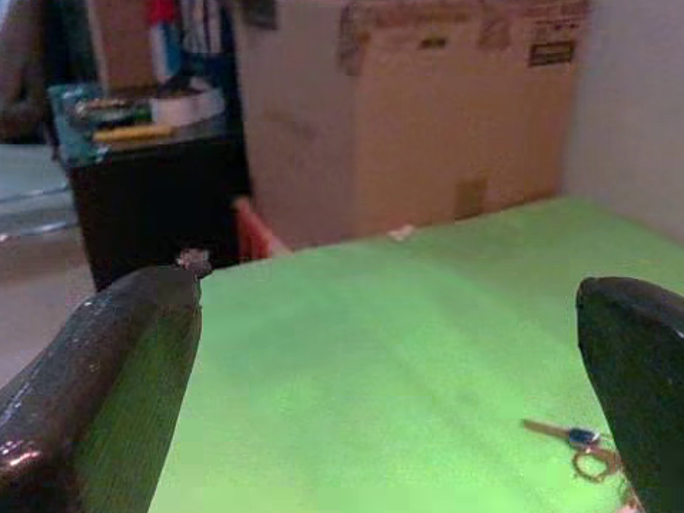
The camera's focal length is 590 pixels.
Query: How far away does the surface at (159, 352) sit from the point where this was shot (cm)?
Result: 8.0 cm
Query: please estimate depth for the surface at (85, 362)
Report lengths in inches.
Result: 2.6 in
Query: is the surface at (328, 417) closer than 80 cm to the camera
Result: yes
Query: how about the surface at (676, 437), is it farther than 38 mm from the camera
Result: yes
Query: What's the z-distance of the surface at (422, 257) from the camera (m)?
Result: 0.615 m
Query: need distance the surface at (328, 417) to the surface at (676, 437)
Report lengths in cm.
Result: 34.5 cm
